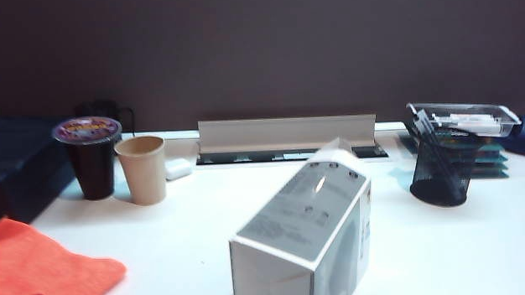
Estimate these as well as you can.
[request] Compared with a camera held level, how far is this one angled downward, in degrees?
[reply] 24 deg.
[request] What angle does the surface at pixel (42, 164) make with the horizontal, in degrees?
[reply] 89 deg.
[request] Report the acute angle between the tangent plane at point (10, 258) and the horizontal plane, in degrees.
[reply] 10 deg.
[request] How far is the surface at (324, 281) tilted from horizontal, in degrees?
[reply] 89 deg.
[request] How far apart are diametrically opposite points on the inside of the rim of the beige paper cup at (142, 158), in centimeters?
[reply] 6.3 cm.
